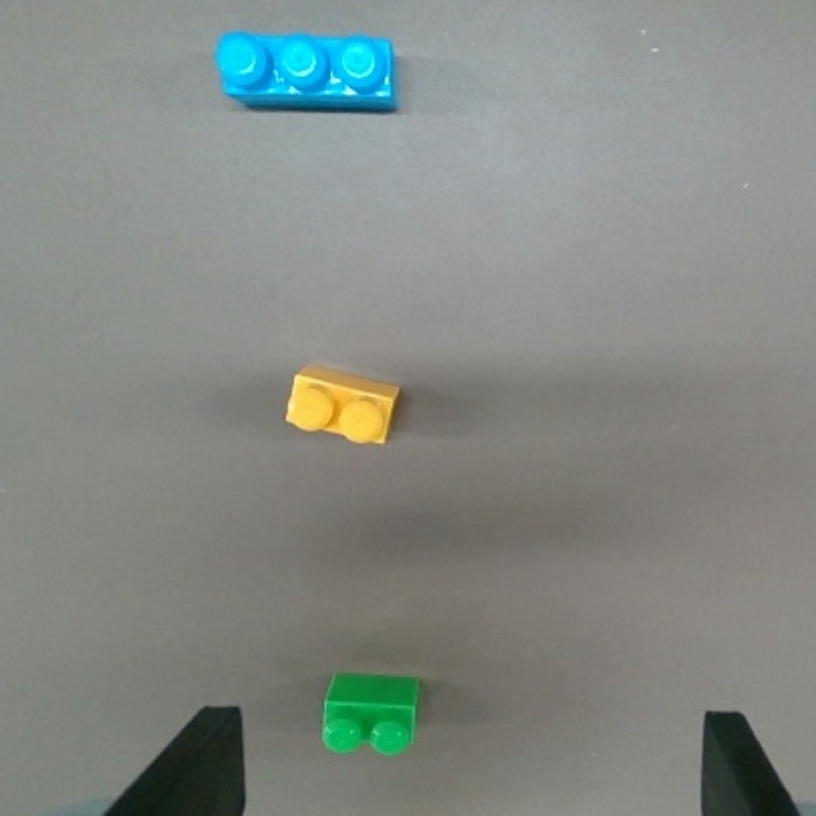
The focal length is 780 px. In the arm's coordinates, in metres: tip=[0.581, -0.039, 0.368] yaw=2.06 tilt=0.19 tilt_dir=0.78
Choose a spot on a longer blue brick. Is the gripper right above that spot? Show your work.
Longer blue brick: at (309, 71)
Going straight down, the gripper lands at: (477, 377)
Gap right in the image ≈ -0.087 m
Gap up in the image ≈ 0.184 m
Image right, in the arm's axes = (cos(yaw), sin(yaw)) = (cos(2.06), sin(2.06)) = (-0.470, 0.883)
Image up, in the arm's axes = (-sin(yaw), cos(yaw)) = (-0.883, -0.470)
Move = gap right × image right + gap up × image up = -0.087 × (-0.470, 0.883) + 0.184 × (-0.883, -0.470) = (-0.122, -0.163) m
Target = tip + move = (0.581, -0.039) + (-0.122, -0.163) = (0.459, -0.202) m
Length of the move = √((-0.122)² + (-0.163)²) = 0.204 m
Lined up (within 0.02 m)? 0.204 ≥ 0.02, so no
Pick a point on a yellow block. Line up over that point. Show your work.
Yellow block: at (345, 408)
Going straight down, the gripper lands at: (477, 377)
Gap right in the image ≈ -0.080 m
Gap up in the image ≈ -0.006 m
Image right, in the arm's axes = (cos(yaw), sin(yaw)) = (cos(2.06), sin(2.06)) = (-0.470, 0.883)
Image up, in the arm's axes = (-sin(yaw), cos(yaw)) = (-0.883, -0.470)
Move = gap right × image right + gap up × image up = -0.080 × (-0.470, 0.883) + (-0.006) × (-0.883, -0.470) = (0.043, -0.068) m
Target = tip + move = (0.581, -0.039) + (0.043, -0.068) = (0.624, -0.107) m
Length of the move = √(0.043² + (-0.068)²) = 0.080 m
Lined up before moving (within 0.02 m)? 0.080 ≥ 0.02, so no
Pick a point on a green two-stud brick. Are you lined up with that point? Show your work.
Green two-stud brick: at (369, 716)
Going straight down, the gripper lands at: (477, 377)
Gap right in the image ≈ -0.082 m
Gap up in the image ≈ -0.225 m
Image right, in the arm's axes = (cos(yaw), sin(yaw)) = (cos(2.06), sin(2.06)) = (-0.470, 0.883)
Image up, in the arm's axes = (-sin(yaw), cos(yaw)) = (-0.883, -0.470)
Move = gap right × image right + gap up × image up = -0.082 × (-0.470, 0.883) + (-0.225) × (-0.883, -0.470) = (0.237, 0.033) m
Target = tip + move = (0.581, -0.039) + (0.237, 0.033) = (0.818, -0.006) m
Length of the move = √(0.237² + 0.033²) = 0.239 m
Lined up (within 0.02 m)? 0.239 ≥ 0.02, so no
